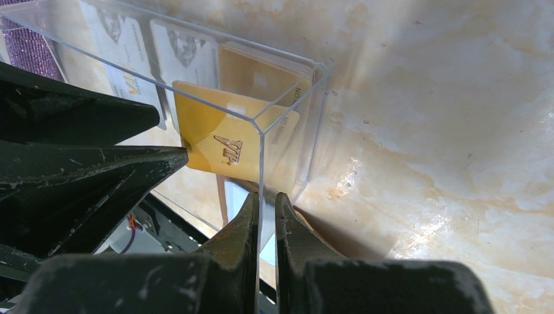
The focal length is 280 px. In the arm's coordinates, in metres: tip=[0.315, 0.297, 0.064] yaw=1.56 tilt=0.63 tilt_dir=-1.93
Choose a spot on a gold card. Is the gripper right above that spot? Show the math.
Gold card: at (220, 137)
Where the gripper would land: (312, 154)
Gap right in the picture: about -0.028 m
Gap up in the picture: about 0.030 m
Picture right, in the arm's axes = (cos(yaw), sin(yaw)) = (cos(1.56), sin(1.56)) = (0.011, 1.000)
Picture up, in the arm's axes = (-sin(yaw), cos(yaw)) = (-1.000, 0.011)
Move = gap right * picture right + gap up * picture up = -0.028 * (0.011, 1.000) + 0.030 * (-1.000, 0.011) = (-0.030, -0.028) m
New position = tip + move = (0.315, 0.297) + (-0.030, -0.028) = (0.285, 0.269) m
Distance to move = sqrt((-0.030)^2 + (-0.028)^2) = 0.041 m
Lined up (within 0.02 m)? 0.041 >= 0.02, so no
